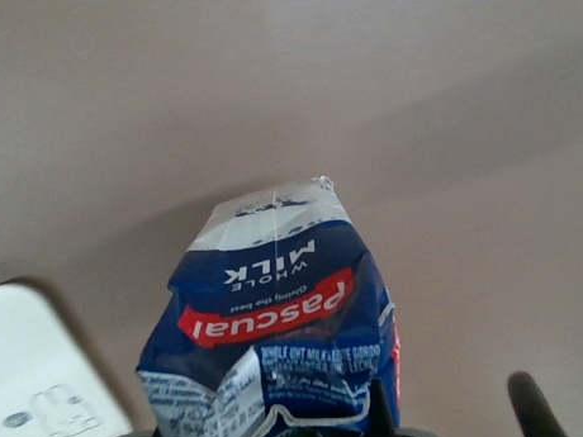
Input: Camera-to-pixel (x=394, y=222) range? (in inches) A rough figure will do.
Output: 19
Input: Tell me the distance from the camera to pixel (x=46, y=41). (in inches) A rough figure will do.
Output: 16
Input: How far does the camera sit from pixel (x=48, y=5)? (in inches) A rough figure will do.
Output: 16
Input: What's the depth to pixel (x=287, y=394)? (in inches) A rough figure will do.
Output: 5
